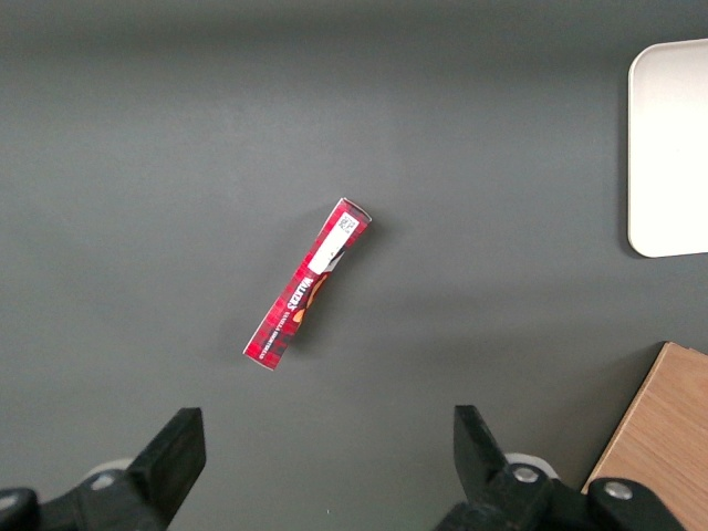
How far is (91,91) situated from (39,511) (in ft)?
1.867

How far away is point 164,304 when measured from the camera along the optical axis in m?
0.567

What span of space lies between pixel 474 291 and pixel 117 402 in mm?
512

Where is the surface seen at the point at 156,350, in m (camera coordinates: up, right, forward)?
(-0.107, -0.271, 0.578)

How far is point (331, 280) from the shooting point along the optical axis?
565mm

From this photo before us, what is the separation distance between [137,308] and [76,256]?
102 millimetres

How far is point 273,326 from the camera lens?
0.503m

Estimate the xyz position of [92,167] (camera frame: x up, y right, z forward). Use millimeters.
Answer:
(131, -334, 538)

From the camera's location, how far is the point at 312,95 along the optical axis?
20.71 inches

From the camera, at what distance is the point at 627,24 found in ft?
1.700

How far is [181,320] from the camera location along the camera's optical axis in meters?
0.571

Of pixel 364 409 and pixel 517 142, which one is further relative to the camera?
pixel 364 409

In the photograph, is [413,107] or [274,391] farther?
[274,391]

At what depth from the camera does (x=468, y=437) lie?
120 millimetres

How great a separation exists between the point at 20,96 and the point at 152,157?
169mm

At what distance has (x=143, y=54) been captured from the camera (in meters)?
0.516

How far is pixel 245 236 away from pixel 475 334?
1.092 feet

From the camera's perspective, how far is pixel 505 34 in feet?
1.691

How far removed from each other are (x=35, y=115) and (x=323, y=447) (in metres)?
0.569

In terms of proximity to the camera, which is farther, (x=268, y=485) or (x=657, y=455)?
(x=268, y=485)

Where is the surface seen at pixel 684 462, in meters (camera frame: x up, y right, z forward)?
(-0.229, 0.390, 0.510)
